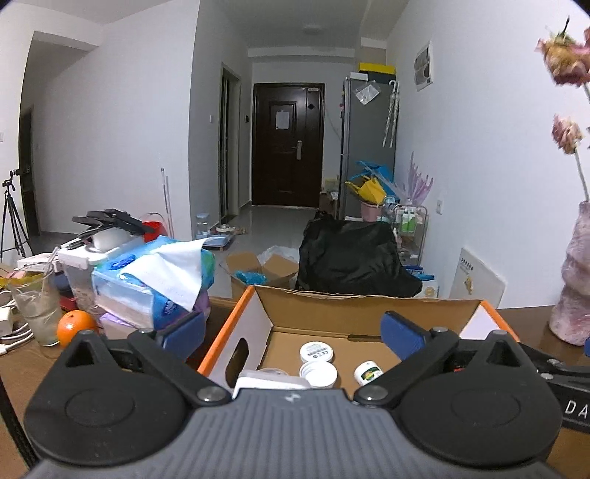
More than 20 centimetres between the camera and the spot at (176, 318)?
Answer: yes
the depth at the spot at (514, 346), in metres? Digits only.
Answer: 0.071
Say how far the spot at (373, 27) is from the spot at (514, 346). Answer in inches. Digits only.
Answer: 140.2
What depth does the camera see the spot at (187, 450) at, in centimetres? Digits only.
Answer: 3.9
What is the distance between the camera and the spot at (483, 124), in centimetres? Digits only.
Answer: 98.4
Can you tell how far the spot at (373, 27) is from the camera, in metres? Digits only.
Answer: 2.371
